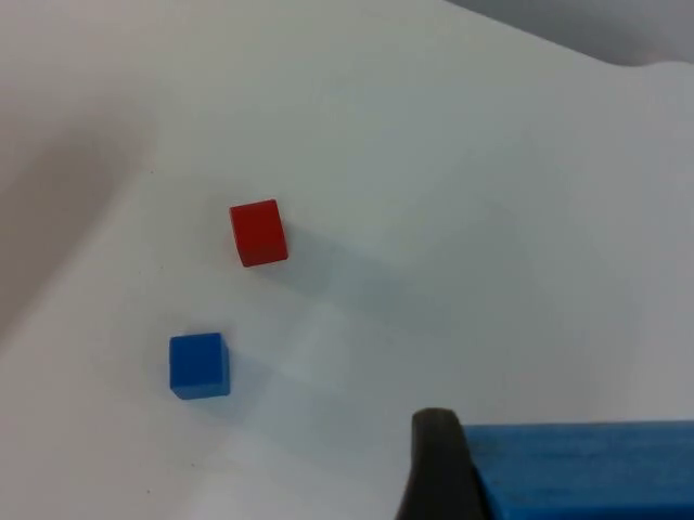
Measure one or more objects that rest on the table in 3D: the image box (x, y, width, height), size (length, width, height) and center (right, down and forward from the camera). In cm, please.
red cube: [230, 199, 58, 67], [3.2, 2.9, 2.9], [-5.5, -1.4, 41.3] cm

